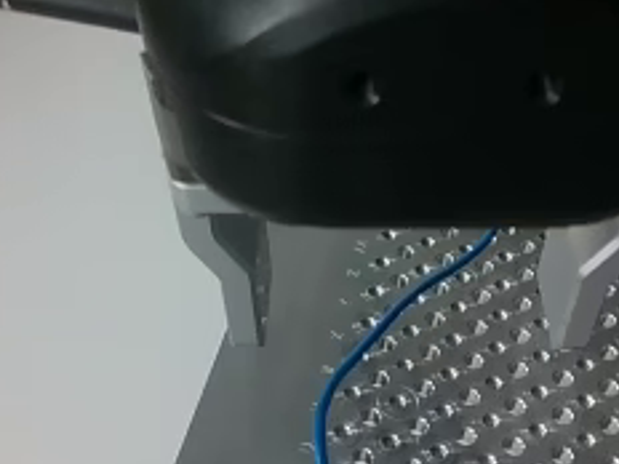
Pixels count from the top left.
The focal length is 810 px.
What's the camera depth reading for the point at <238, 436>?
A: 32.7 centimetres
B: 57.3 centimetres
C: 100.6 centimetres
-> A
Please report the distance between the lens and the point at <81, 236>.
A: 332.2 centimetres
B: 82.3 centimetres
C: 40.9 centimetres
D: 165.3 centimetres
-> C
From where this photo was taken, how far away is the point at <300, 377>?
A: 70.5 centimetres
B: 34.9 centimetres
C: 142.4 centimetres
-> B
